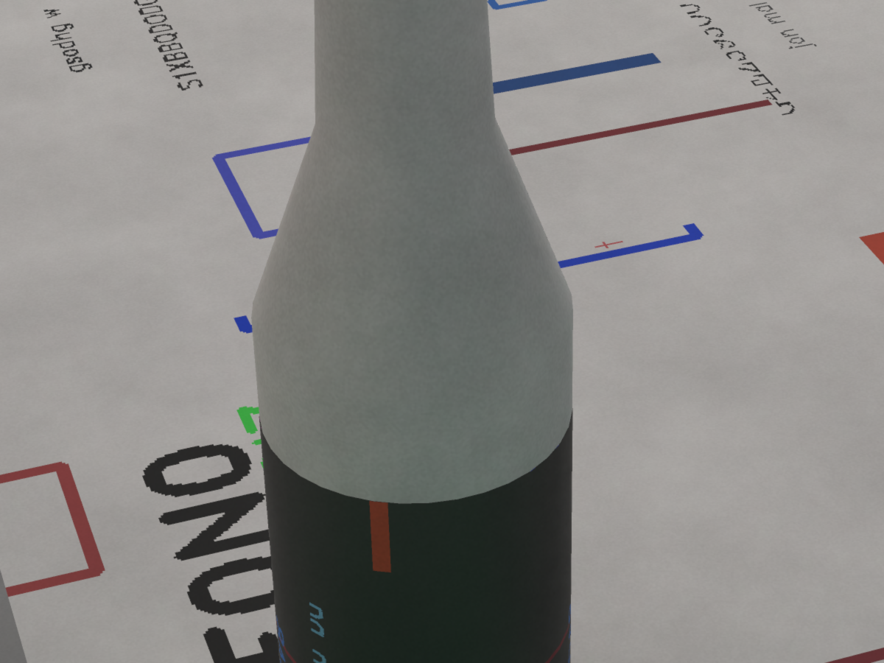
In this picture, how far from the camera is the point at column 356, row 342?
A: 422 mm
B: 103 mm
C: 264 mm
D: 165 mm
A

When you look at this picture and think about how far things are from the camera, which would you say is nearer, the point at column 204, row 661 or the point at column 379, row 514?
A: the point at column 379, row 514
B: the point at column 204, row 661
A

Where along the depth axis is the point at column 284, row 295, counting from the camera?
A: 431 mm
B: 233 mm
A

The point at column 314, row 141: less than 300 mm from camera?
A: Yes
B: No
B

Can you tell how far the point at column 551, row 570 is from the camera?
A: 463 mm
B: 275 mm
A

How much is the distance from the point at column 281, row 363 to the point at column 379, row 514?
A: 65 mm
B: 33 mm
C: 17 mm
B

